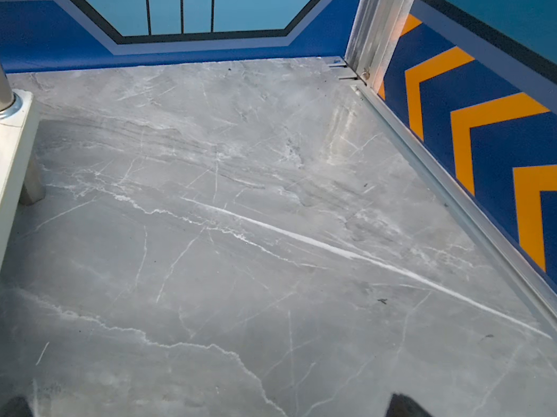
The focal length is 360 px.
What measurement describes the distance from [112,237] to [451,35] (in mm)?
367

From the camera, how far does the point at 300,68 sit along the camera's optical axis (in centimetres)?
41.8

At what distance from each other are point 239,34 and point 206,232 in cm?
28.8

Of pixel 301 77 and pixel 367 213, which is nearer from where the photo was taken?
pixel 367 213

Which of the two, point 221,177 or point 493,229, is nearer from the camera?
point 221,177

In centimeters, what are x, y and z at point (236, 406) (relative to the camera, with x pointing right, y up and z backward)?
(-2.1, -8.9, -17.1)

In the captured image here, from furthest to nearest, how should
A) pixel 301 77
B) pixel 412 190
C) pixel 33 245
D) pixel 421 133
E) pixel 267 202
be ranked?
pixel 421 133 > pixel 301 77 > pixel 412 190 > pixel 267 202 > pixel 33 245

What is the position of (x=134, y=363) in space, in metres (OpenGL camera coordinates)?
(-0.074, -0.074, -0.172)

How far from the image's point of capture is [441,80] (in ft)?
1.329

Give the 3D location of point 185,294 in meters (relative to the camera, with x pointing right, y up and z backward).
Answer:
(-0.055, -0.047, -0.203)

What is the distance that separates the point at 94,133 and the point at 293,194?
0.575ft

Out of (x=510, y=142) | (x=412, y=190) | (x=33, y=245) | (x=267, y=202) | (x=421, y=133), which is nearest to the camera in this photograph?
(x=33, y=245)

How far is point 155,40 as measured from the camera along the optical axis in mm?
398

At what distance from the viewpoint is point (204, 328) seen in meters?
0.192

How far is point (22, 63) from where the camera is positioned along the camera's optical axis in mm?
358

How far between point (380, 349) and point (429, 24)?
13.35 inches

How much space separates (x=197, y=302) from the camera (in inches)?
7.93

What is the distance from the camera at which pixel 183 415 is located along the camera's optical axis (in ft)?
0.533

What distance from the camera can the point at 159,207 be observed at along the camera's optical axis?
24.3 cm

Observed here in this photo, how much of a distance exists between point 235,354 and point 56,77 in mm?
321

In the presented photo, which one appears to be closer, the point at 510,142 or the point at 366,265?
the point at 366,265

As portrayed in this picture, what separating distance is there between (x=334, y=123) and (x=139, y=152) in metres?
0.182

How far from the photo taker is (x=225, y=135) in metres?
0.312
